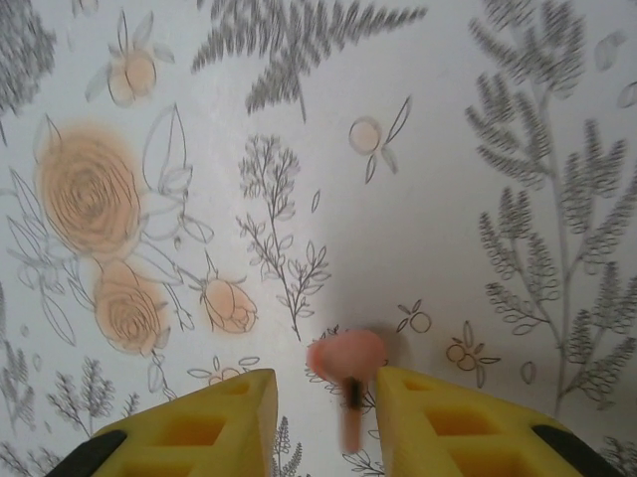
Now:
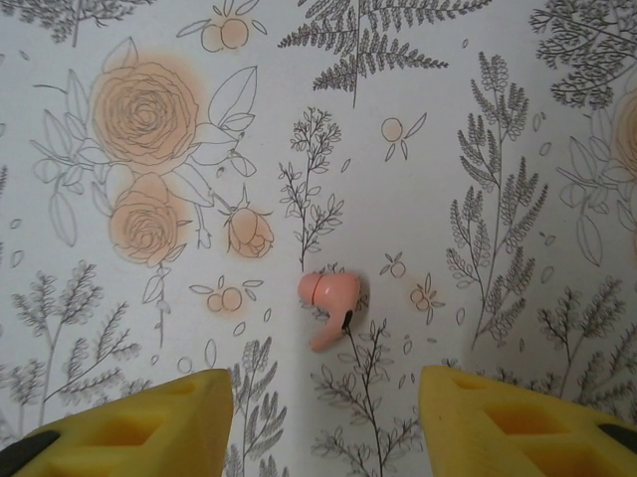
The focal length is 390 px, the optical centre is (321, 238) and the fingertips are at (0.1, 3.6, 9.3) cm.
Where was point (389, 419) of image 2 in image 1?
out of view
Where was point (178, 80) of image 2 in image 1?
[104, 150]
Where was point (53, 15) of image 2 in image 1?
out of view
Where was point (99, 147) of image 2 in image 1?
[61, 243]
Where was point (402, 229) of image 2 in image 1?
[413, 269]
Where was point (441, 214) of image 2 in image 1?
[466, 237]
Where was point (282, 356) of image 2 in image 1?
[304, 436]
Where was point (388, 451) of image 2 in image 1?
out of view
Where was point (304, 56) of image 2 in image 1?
[224, 73]
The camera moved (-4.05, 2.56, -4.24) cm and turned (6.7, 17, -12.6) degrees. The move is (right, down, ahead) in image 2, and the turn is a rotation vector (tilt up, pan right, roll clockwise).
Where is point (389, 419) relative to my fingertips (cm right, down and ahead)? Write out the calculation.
In image 1: out of view, so can't triangulate
Depth by eye: about 15.3 cm
Right of the camera = (x - centre x) * depth / focal length = (389 - 321) * 15.3 / 390 = 2.7 cm
Down from the camera = (y - centre y) * depth / focal length = (419 - 238) * 15.3 / 390 = 7.1 cm
From the fingertips = (right, down, depth) - fingertips = (2.7, 7.1, 15.3) - (0.1, 3.6, 9.3) = (2.6, 3.5, 6.0) cm
Between the fingers? no
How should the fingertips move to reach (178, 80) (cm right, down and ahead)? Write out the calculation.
In image 1: (104, 150)
Lens distortion: small
Without the rotation = (104, 150) rotated by (-6.7, -17, 12.6) degrees = (-44, 113)
Parallax in x = -44 - 178 = -222 px
Pixels from centre = -44 - 321 = -365 px
Depth = (focal length * move right - pixels from centre * move ahead) / parallax = (390 * (-4.05) - (-365) * (-4.24)) / (-222) = (-1579.5 - 1547.6) / (-222) = -3127.1 / (-222) = 14.1 cm
Right of the camera = (x - centre x) * depth / focal length = (178 - 321) * 14.1 / 390 = -5.2 cm
Down from the camera = (y - centre y) * depth / focal length = (80 - 238) * 14.1 / 390 = -5.7 cm
From the fingertips = (right, down, depth) - fingertips = (-5.2, -5.7, 14.1) - (0.1, 3.6, 9.3) = (-5.3, -9.3, 4.8) cm
Between the fingers? no
